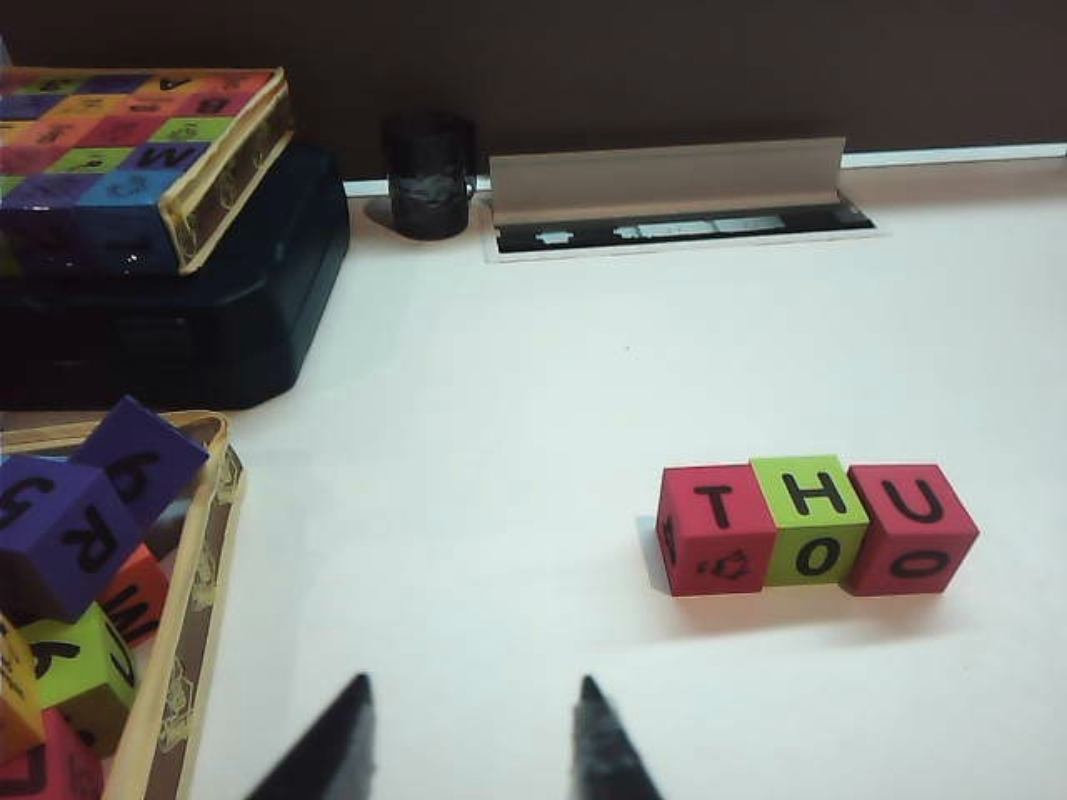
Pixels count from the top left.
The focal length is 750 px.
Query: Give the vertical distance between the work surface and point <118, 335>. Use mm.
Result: 69 millimeters
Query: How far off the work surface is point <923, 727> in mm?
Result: 0 millimeters
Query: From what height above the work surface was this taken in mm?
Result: 349 millimeters
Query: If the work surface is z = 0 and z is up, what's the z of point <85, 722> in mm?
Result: 34 millimeters
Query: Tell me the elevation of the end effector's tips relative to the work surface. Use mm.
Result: 260 millimeters
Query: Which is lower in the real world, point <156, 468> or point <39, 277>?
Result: point <156, 468>
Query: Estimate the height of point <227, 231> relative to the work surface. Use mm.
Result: 93 millimeters
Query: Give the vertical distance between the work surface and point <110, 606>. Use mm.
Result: 37 millimeters
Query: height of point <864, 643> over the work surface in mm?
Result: 0 millimeters
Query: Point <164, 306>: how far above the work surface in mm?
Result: 89 millimeters
